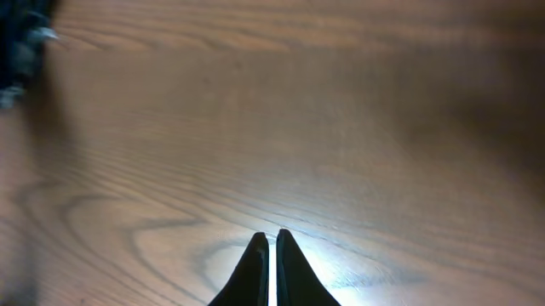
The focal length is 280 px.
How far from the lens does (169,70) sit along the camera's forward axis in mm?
314

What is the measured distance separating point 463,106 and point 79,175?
41.6cm

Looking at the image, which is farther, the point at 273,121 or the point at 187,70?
the point at 187,70

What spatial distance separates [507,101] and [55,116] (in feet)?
1.634

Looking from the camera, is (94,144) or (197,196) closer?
(197,196)

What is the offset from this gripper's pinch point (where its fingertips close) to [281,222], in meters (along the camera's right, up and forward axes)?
(0.010, -0.028, 0.154)

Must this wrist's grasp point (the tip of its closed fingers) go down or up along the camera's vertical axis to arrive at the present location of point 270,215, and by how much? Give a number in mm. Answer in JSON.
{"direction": "down", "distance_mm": 23}

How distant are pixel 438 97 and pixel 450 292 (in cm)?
14.7

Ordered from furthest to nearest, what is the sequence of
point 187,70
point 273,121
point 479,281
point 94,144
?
point 94,144 → point 187,70 → point 273,121 → point 479,281

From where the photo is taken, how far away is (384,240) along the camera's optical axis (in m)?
0.218

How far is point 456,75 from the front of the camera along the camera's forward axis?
0.214 m

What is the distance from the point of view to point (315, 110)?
25.0 cm

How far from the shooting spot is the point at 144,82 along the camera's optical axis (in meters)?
0.325

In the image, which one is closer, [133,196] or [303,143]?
[303,143]

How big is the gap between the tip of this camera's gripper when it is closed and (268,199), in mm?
161

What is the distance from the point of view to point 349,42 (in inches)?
9.70

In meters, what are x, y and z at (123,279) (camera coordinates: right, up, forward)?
(-0.162, -0.141, 0.302)

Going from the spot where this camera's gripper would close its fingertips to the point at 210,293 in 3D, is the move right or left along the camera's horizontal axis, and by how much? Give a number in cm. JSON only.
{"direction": "left", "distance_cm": 5.7}

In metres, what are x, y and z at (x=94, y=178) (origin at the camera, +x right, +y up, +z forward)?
(-0.215, -0.033, 0.335)

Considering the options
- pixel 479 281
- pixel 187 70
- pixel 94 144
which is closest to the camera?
pixel 479 281

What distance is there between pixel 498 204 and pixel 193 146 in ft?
0.869

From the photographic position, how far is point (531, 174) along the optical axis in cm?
19.1

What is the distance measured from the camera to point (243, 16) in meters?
0.288

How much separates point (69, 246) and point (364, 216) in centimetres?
34.8

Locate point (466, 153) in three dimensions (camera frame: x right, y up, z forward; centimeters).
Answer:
(14.8, -0.1, 20.6)

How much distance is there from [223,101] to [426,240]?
218 millimetres

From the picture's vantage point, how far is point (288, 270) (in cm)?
6.6
